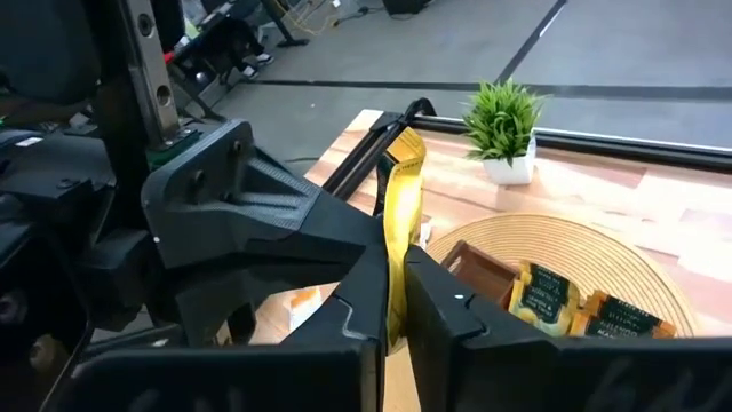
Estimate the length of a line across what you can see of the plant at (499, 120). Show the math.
Real size ≈ 10.9 cm
Opposite edges: (486, 158), (513, 82)
Size in the image = √((513 − 486)² + (158 − 82)²) = 81 px
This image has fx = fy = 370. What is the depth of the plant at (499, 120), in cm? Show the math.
Depth = focal length × real size ÷ size in the image = 370 × 10.9 ÷ 81 = 49.8 cm
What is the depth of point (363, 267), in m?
0.091
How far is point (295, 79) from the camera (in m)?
3.844
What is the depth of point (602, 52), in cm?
191.8
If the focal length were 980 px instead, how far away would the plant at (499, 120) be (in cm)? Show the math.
Depth = focal length × real size ÷ size in the image = 980 × 10.9 ÷ 81 = 131.9 cm
